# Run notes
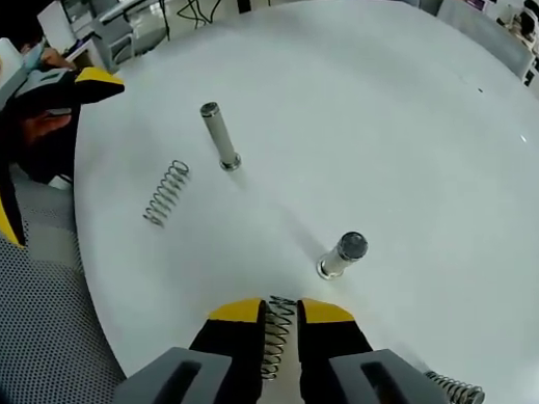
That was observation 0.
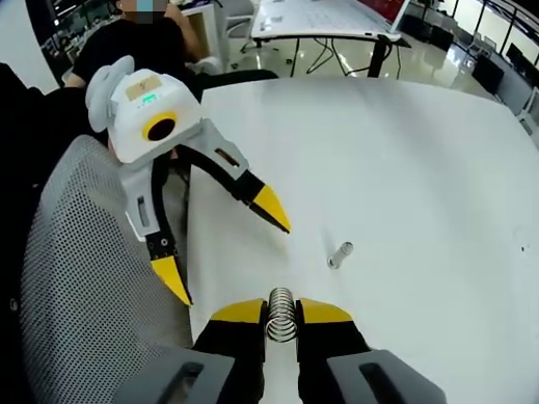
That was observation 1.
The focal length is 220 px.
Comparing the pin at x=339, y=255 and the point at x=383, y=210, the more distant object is the point at x=383, y=210.
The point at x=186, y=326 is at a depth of 218 mm.
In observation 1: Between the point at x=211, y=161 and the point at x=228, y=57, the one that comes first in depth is the point at x=211, y=161.
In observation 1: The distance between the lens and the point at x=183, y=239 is 272 mm.
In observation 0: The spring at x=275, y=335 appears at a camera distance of 115 mm.
